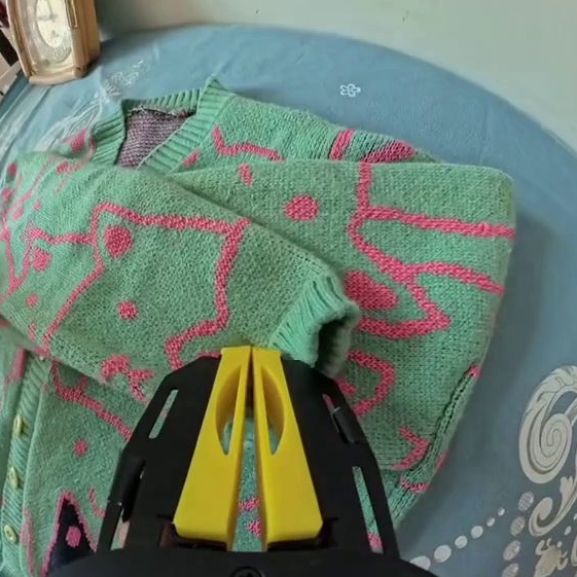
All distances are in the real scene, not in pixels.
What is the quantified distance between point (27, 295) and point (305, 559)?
293 millimetres

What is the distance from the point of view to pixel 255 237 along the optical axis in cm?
18.5

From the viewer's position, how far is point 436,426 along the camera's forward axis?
5.61 inches

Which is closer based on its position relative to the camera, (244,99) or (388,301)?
(388,301)

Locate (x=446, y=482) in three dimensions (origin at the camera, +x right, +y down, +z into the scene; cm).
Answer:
(11.2, 12.0, 14.8)

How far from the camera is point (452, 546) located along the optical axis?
0.130 m

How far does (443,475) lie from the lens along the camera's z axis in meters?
0.150

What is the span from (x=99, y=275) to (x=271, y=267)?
0.438 feet

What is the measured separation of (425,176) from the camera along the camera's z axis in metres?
0.185

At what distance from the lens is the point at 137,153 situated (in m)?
0.263

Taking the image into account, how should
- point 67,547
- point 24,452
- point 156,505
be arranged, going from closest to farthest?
point 156,505, point 67,547, point 24,452

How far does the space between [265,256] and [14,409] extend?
0.294 m

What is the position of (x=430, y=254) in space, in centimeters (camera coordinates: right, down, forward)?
(8.8, -2.4, 17.2)

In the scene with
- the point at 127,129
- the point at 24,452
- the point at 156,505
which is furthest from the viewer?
the point at 127,129

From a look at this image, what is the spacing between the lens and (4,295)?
20.3 cm

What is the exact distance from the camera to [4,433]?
181 millimetres

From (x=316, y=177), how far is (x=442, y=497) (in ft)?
0.757

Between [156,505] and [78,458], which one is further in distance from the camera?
[78,458]

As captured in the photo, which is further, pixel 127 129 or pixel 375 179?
pixel 127 129

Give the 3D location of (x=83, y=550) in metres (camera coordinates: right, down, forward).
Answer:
(-0.174, 0.215, 0.133)

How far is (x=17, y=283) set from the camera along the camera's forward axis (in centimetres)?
20.7

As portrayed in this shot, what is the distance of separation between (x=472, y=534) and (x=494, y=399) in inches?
3.86
